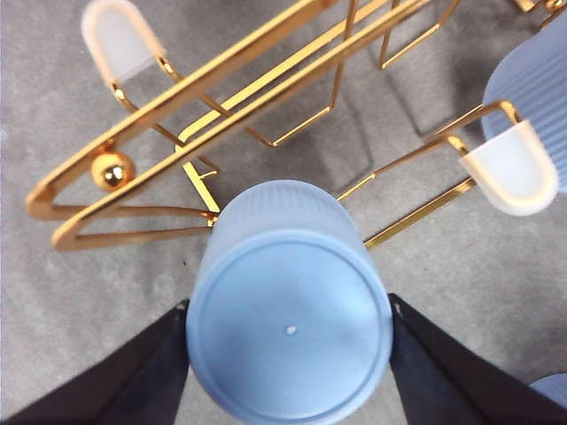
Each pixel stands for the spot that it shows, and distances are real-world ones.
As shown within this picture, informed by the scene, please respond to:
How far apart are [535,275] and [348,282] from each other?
0.203 meters

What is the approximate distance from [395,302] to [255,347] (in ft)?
0.136

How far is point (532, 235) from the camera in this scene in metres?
0.253

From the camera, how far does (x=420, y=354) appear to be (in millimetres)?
93

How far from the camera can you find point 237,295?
0.105m

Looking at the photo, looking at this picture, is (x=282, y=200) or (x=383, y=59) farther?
(x=383, y=59)

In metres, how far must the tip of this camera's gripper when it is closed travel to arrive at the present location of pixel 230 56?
0.103

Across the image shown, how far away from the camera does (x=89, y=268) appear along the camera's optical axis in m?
0.286

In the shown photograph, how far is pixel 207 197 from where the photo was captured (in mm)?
274

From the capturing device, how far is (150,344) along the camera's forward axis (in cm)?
9.4

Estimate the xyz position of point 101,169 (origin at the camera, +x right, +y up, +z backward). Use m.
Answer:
(-0.045, 0.010, -0.097)

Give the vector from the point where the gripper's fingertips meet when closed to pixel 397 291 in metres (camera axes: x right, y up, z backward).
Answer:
(0.069, -0.022, -0.139)

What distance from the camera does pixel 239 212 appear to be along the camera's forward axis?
4.93 inches

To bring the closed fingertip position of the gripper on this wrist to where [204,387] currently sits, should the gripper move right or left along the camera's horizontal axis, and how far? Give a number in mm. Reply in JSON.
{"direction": "left", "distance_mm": 24}

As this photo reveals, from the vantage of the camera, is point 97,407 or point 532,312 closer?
point 97,407

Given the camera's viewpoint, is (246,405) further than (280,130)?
No

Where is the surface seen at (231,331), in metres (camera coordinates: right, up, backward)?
(-0.015, -0.031, -0.106)

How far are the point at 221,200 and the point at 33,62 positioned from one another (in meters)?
0.172

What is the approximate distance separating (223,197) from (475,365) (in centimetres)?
21.3

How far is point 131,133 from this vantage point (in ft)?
0.373

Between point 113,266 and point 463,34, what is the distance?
0.280 meters

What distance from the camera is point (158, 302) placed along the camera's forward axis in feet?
0.919

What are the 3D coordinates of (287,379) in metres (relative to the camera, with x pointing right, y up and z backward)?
(-0.001, -0.045, -0.109)

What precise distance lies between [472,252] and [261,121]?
162 millimetres

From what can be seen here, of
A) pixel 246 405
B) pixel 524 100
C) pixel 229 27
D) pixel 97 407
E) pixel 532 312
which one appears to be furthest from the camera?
pixel 229 27

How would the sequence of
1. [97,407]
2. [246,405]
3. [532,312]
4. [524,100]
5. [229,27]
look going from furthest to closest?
[229,27], [532,312], [524,100], [246,405], [97,407]

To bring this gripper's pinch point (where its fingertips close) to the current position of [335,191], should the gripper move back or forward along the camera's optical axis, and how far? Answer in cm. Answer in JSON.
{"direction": "forward", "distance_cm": 14.3}
